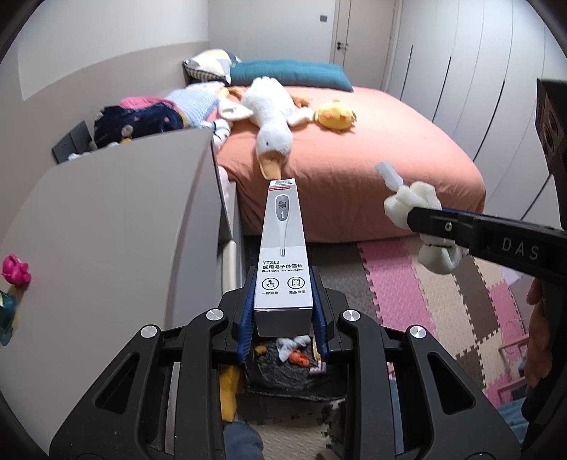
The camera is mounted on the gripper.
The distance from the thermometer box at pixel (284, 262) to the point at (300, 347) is 30.7 inches.
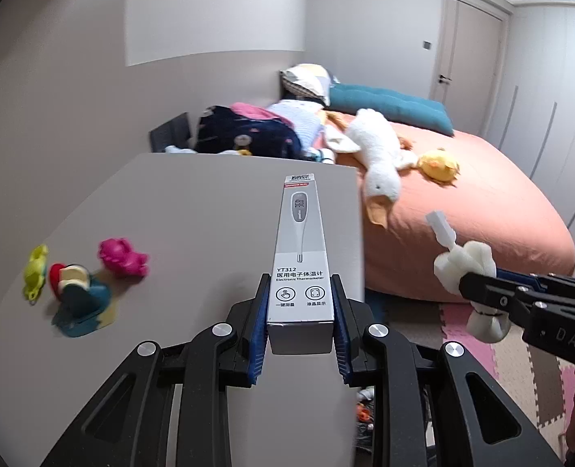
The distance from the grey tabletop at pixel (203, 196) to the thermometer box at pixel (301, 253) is 11.3 inches.
